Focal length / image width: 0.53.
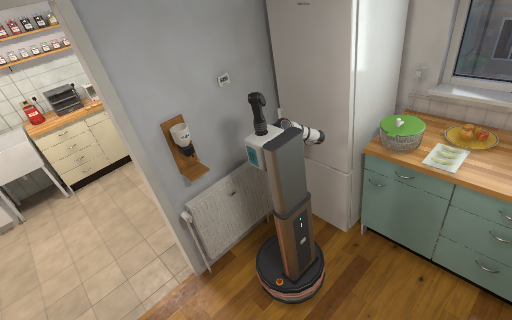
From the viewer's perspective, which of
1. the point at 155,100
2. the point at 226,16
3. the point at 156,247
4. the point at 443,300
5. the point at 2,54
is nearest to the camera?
the point at 155,100

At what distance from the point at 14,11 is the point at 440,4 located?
4.052 meters

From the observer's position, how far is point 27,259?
280.4 cm

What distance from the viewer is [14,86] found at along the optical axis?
3263mm

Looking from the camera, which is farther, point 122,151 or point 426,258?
point 122,151

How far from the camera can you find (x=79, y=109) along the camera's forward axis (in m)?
3.419

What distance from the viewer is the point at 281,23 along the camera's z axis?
173.4cm

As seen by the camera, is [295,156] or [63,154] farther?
[63,154]

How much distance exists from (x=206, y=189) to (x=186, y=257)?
621 mm

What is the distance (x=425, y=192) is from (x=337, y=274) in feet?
2.941

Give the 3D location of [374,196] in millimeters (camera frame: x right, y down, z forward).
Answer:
(854, 263, 2017)

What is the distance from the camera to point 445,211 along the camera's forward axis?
1659 mm

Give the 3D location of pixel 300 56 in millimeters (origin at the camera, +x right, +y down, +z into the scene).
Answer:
(279, -650, 1757)

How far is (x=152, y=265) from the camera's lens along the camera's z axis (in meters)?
2.483

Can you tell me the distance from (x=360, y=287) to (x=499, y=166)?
3.815 feet

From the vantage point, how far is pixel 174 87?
5.351ft

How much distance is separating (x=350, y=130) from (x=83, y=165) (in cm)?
327.1

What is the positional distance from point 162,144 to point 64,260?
1951 mm

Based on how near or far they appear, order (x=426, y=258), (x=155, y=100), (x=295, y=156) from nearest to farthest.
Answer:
(x=295, y=156)
(x=155, y=100)
(x=426, y=258)

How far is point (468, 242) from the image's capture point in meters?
1.652

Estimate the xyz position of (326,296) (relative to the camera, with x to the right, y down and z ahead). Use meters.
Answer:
(0.505, 0.978, 2.005)

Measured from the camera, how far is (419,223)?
1.845m

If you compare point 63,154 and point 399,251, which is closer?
point 399,251
